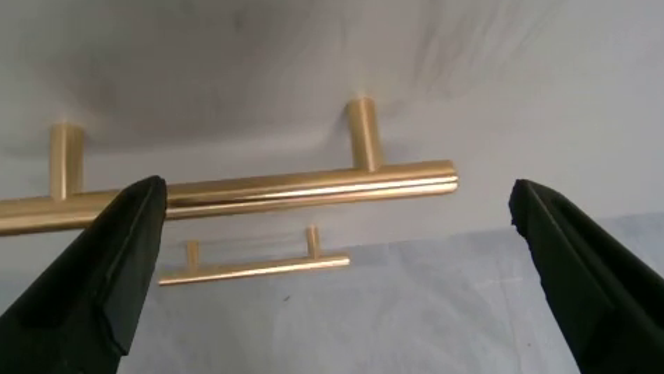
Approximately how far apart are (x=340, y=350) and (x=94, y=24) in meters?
0.457

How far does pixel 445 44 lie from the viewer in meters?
0.166

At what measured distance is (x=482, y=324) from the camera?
535 millimetres

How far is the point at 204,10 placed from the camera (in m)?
0.131

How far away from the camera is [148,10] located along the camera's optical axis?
127 millimetres

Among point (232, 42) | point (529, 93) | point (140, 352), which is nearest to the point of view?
point (232, 42)

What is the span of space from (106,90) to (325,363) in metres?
0.429

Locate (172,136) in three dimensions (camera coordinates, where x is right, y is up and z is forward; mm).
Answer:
(-70, 22, 196)

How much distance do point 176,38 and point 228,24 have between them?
0.056 feet

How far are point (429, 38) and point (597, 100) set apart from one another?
0.352 feet

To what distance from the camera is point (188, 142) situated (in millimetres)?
202

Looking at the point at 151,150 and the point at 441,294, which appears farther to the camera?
the point at 441,294

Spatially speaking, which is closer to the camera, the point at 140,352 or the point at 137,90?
the point at 137,90

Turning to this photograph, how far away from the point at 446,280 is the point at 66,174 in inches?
17.85

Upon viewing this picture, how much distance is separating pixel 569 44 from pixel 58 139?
0.197 m

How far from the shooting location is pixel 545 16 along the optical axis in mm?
161

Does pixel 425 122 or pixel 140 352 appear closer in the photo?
pixel 425 122

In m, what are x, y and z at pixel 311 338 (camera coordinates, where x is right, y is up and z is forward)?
(-0.025, -0.171, 0.511)

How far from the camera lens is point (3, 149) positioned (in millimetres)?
186

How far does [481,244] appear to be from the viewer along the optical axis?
21.58 inches

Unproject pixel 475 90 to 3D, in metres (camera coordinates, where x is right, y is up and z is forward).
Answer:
(0.061, 0.041, 0.199)

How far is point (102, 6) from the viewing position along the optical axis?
0.123 meters

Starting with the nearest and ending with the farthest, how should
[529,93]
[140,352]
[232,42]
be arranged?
[232,42] < [529,93] < [140,352]
